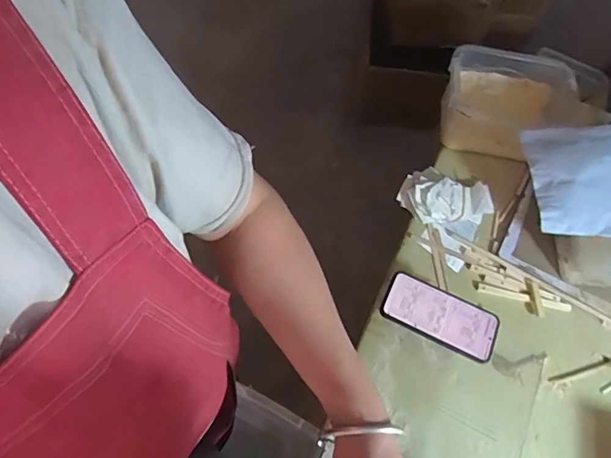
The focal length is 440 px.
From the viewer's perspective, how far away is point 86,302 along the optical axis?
219 millimetres

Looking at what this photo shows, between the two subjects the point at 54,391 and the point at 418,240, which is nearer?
the point at 54,391

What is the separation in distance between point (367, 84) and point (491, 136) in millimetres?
1308

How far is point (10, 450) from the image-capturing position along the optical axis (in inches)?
7.86

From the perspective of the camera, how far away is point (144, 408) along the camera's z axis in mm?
252

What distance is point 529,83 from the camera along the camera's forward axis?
0.94 metres

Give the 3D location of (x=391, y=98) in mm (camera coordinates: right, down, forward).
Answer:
(393, -596, 2017)

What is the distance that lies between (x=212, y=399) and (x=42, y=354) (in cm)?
13.4

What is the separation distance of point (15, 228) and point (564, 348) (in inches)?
32.00

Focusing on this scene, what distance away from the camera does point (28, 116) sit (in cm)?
19.0

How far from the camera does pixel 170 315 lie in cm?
26.2

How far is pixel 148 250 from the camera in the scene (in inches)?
9.75

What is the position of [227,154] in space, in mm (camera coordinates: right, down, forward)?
(-61, -58, 346)

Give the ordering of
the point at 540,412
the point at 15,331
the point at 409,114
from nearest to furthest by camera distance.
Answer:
1. the point at 15,331
2. the point at 540,412
3. the point at 409,114

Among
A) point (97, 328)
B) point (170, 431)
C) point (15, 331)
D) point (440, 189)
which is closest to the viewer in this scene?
point (15, 331)

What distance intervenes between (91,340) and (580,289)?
817 millimetres

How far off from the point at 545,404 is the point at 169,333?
683 mm

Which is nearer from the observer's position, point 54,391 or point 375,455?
point 54,391

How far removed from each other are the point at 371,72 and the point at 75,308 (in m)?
1.92

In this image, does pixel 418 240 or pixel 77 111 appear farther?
pixel 418 240

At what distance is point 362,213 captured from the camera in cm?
178.9

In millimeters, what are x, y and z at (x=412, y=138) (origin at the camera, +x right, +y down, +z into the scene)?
(492, -416, 2029)

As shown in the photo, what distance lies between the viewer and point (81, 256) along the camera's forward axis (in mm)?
217
